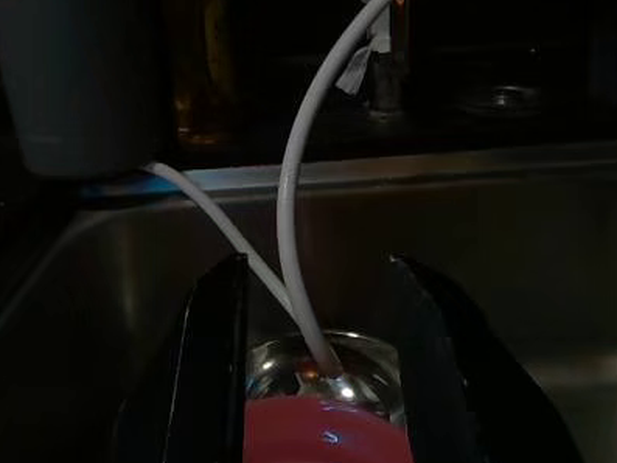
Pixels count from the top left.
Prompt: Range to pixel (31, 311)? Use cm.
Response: 36.3 centimeters

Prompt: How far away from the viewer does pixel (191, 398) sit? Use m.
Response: 0.073 meters

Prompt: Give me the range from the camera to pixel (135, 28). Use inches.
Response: 17.3 inches

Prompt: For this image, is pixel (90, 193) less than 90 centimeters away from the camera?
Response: yes

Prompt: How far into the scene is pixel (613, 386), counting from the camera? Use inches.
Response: 19.7 inches

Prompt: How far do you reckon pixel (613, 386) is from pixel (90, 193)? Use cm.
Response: 42.6 centimeters

